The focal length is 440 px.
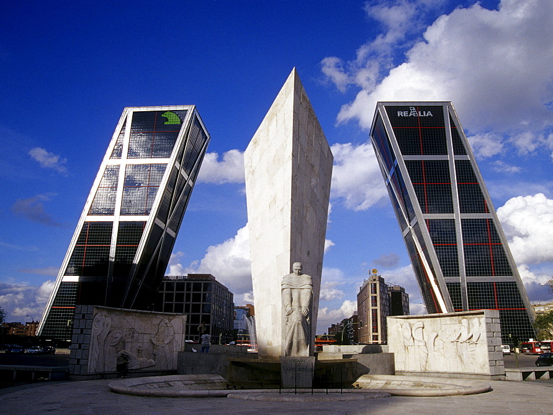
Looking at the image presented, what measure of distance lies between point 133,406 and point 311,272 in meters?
7.92

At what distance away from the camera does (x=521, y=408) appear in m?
6.92

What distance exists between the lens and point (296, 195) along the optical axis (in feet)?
44.1

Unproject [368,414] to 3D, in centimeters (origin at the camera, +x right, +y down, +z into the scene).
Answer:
(130, 293, 625)

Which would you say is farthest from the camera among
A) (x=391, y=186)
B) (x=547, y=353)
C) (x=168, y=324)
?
(x=391, y=186)

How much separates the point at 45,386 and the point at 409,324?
10796mm

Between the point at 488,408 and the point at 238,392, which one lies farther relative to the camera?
the point at 238,392

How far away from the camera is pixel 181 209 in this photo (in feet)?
190

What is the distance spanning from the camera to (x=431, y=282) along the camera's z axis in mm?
48817

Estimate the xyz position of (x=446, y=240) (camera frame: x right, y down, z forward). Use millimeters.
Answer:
(18871, 3677, 48649)

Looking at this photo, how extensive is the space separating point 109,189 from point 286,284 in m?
45.0

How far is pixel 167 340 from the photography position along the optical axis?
15260 mm

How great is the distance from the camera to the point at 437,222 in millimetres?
49324

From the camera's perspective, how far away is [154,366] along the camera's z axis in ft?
47.8

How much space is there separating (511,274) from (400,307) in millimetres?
32766

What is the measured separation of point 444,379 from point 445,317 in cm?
240

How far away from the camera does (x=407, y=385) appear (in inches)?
426

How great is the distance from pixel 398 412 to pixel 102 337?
10091 mm

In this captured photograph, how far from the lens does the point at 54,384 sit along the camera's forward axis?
11.1 meters

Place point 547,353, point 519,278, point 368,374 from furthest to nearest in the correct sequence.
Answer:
point 519,278
point 547,353
point 368,374

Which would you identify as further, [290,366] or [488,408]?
[290,366]

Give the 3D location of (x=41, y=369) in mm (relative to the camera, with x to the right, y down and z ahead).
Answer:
(-7041, 4860, 13455)
